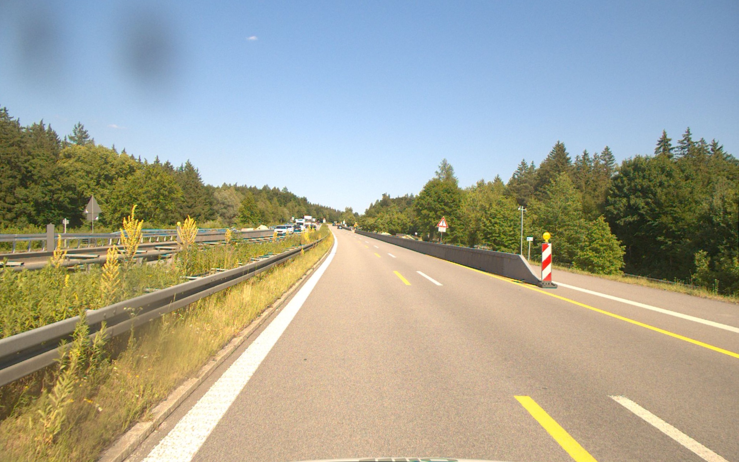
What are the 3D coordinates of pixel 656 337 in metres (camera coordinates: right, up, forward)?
(4.19, -1.49, 9.08)

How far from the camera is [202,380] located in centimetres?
610

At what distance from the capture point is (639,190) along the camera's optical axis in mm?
65529

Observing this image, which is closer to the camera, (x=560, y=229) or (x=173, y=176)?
(x=560, y=229)

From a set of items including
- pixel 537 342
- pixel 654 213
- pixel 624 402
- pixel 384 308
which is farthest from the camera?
pixel 654 213

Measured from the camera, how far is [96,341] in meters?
4.83

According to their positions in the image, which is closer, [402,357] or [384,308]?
[402,357]

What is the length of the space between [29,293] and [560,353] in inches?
232

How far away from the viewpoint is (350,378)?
6.49m

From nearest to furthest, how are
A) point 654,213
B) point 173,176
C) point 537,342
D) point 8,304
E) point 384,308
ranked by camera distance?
point 8,304 < point 537,342 < point 384,308 < point 654,213 < point 173,176

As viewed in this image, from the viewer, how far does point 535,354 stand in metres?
7.75

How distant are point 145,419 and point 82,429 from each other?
0.67m

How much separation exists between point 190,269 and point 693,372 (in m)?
7.91

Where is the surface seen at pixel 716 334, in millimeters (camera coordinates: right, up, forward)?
(5250, -1495, 9382)

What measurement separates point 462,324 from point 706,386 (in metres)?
4.51

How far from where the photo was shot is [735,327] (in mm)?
10105

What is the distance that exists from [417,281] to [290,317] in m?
8.50

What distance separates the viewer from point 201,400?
556cm

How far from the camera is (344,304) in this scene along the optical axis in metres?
13.0

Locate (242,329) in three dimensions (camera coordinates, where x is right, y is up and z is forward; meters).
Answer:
(-1.80, -1.33, 8.84)

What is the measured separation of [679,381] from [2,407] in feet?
19.9

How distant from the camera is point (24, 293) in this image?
532cm

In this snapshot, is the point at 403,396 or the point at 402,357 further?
the point at 402,357
